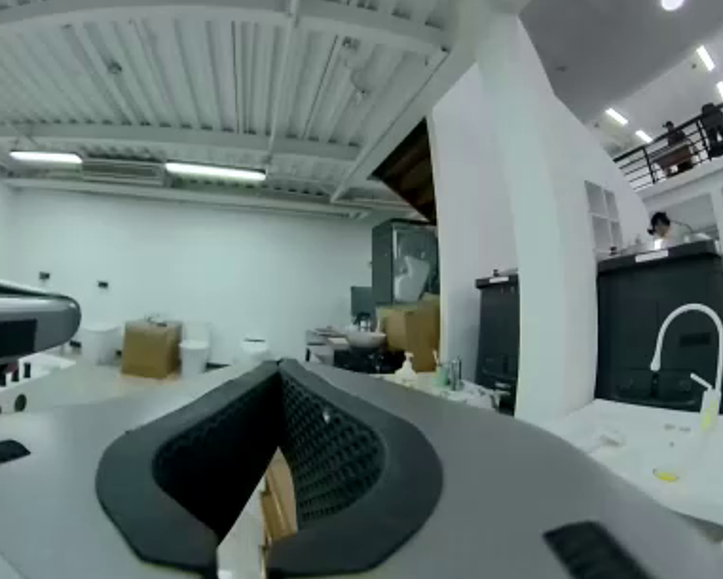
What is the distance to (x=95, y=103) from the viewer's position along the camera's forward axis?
161.3cm

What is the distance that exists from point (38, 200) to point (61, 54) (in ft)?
11.219

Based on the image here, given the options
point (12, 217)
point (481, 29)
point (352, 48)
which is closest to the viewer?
point (481, 29)

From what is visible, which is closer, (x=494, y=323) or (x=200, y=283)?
(x=494, y=323)

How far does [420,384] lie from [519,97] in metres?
1.354

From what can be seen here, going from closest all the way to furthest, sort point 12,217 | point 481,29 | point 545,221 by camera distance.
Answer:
point 545,221 < point 481,29 < point 12,217

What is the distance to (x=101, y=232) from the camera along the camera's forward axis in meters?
3.130

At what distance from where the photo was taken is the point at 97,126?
1.911 meters

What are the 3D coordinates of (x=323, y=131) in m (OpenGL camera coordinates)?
(-0.335, 1.626, -2.675)

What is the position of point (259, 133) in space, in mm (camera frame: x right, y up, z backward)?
(-1032, 1640, -2585)

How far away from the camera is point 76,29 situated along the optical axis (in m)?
0.804

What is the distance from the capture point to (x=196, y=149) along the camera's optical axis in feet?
8.160

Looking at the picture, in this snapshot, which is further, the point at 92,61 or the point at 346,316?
the point at 346,316

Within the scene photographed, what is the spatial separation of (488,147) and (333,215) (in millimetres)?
2810

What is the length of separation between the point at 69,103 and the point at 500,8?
376.3cm

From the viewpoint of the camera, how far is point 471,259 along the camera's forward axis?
2.014 metres

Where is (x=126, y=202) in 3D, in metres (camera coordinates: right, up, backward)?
(-3.572, 1.222, -3.272)

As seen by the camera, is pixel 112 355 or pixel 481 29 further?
pixel 112 355

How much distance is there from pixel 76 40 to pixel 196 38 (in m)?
1.030

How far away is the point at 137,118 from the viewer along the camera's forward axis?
1988 mm

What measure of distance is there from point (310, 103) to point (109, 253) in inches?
145.54

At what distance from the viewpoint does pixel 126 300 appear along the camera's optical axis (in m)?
3.316

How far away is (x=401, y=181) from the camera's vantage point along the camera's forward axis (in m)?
3.389
